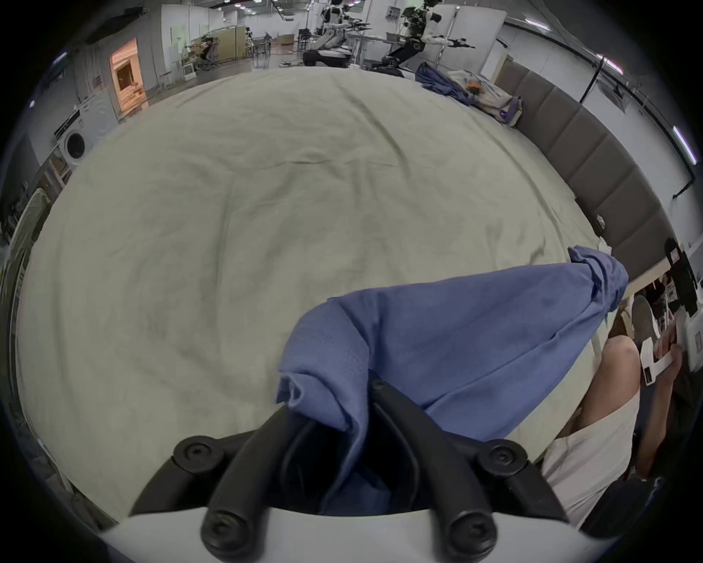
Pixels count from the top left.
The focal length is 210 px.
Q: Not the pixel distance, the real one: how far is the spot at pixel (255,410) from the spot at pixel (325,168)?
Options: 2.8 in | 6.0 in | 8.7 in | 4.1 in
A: 8.7 in
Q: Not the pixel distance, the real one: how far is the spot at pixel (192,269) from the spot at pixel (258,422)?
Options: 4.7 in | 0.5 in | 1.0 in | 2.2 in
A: 4.7 in
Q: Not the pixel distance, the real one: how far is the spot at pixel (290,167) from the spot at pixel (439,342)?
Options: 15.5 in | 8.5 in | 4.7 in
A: 8.5 in
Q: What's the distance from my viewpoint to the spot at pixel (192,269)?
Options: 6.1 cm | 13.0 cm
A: 13.0 cm
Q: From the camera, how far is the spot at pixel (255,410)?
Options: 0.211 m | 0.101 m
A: 0.101 m
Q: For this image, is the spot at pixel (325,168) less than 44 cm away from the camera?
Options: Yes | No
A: Yes
